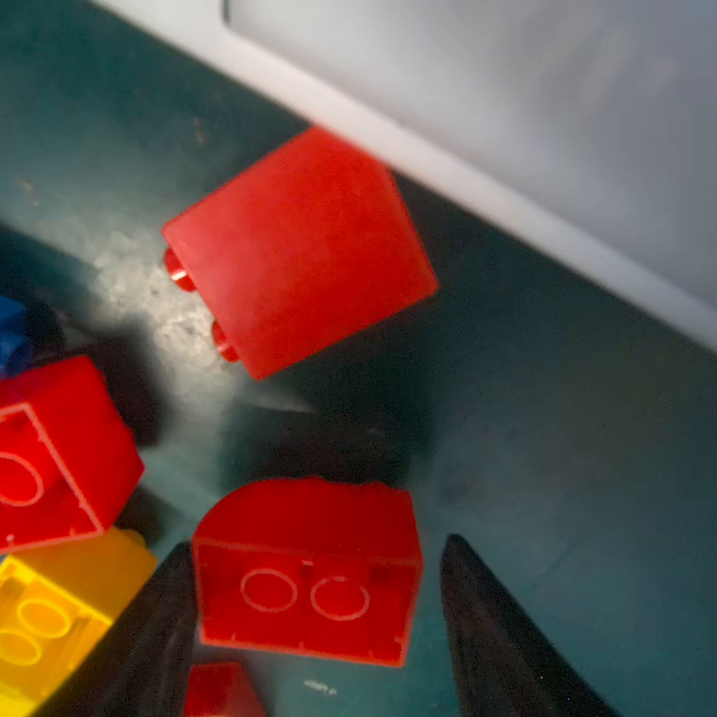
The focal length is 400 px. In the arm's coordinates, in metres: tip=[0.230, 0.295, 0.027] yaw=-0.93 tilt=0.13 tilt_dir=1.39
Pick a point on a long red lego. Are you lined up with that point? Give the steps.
Long red lego: pixel (306, 550)
Going straight down, the gripper lands at: (305, 566)
Offset right in the picture ≈ 0.002 m
Offset up in the picture ≈ 0.014 m
Picture right, in the arm's axes = (cos(yaw), sin(yaw)) = (cos(-0.93), sin(-0.93)) = (0.598, -0.802)
Picture up, in the arm's axes = (-sin(yaw), cos(yaw)) = (0.802, 0.598)
Move = offset right * picture right + offset up * picture up = 0.002 * (0.598, -0.802) + 0.014 * (0.802, 0.598) = (0.012, 0.007) m
New position = tip + move = (0.230, 0.295) + (0.012, 0.007) = (0.242, 0.302) m
Length of the move = sqrt(0.012^2 + 0.007^2) = 0.014 m
Lined up (within 0.02 m)? 0.014 < 0.02, so yes
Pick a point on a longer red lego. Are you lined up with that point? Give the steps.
Longer red lego: pixel (298, 253)
Going straight down, the gripper lands at: (305, 566)
Offset right in the picture ≈ 0.000 m
Offset up in the picture ≈ 0.069 m
Picture right, in the arm's axes = (cos(yaw), sin(yaw)) = (cos(-0.93), sin(-0.93)) = (0.598, -0.802)
Picture up, in the arm's axes = (-sin(yaw), cos(yaw)) = (0.802, 0.598)
Move = offset right * picture right + offset up * picture up = 0.000 * (0.598, -0.802) + 0.069 * (0.802, 0.598) = (0.055, 0.041) m
New position = tip + move = (0.230, 0.295) + (0.055, 0.041) = (0.285, 0.336) m
Length of the move = sqrt(0.055^2 + 0.041^2) = 0.069 m
Lined up (within 0.02 m)? 0.069 >= 0.02, so no
